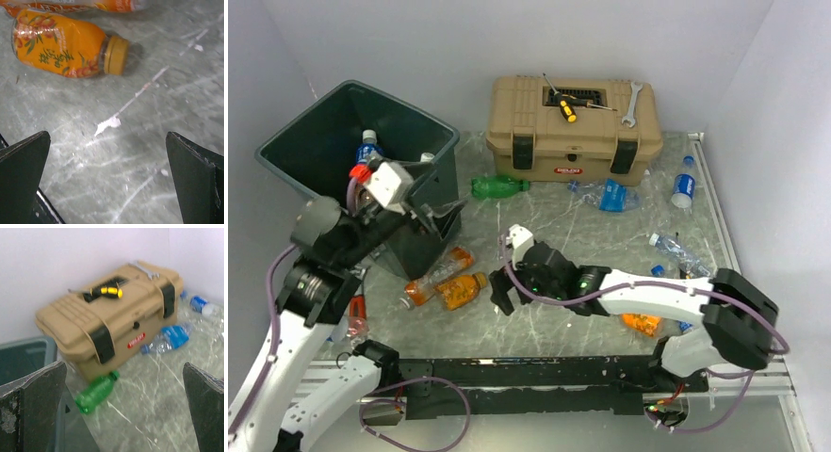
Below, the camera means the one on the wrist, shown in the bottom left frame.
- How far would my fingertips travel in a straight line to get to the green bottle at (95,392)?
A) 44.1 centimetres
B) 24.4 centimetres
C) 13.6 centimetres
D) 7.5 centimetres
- A
